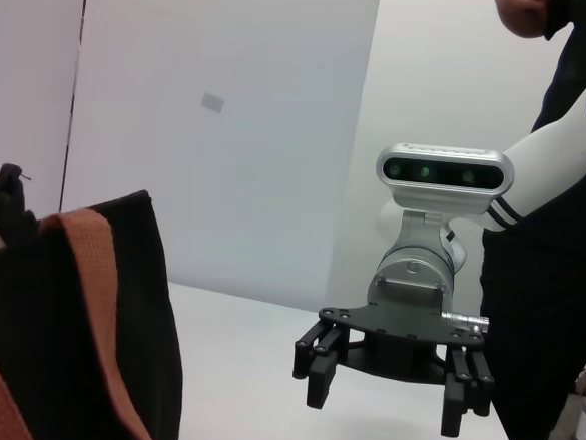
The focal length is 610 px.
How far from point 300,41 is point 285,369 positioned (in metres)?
0.46

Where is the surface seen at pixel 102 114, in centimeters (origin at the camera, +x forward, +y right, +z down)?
(87.8, -27.2, -15.1)

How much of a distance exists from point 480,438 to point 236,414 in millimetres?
229

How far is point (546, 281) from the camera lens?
905 millimetres

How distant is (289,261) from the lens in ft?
2.97

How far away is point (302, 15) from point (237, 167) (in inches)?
9.11

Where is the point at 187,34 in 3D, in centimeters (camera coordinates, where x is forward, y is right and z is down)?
(85.6, -14.7, -26.0)

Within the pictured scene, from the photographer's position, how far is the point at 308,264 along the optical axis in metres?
0.90

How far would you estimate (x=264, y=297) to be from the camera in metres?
0.91

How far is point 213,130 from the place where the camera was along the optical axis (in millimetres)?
879

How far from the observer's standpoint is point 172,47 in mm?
859

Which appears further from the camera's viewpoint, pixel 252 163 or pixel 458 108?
pixel 458 108

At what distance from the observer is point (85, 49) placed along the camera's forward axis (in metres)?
0.86

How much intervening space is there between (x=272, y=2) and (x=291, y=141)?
19.3cm

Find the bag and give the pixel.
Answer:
[71,335]

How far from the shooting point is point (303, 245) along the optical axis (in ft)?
2.96

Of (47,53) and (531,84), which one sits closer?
(47,53)
